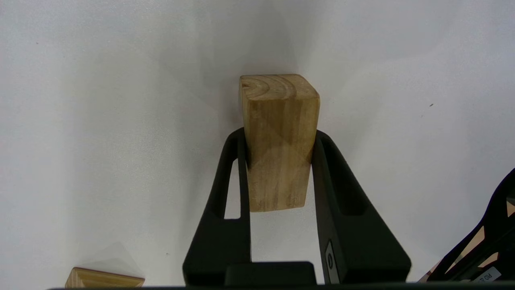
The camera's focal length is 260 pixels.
the arch block @ column 280, row 141 width estimate: 1.1 inches.
the arch block @ column 280, row 141 max extent: 2.5 inches.
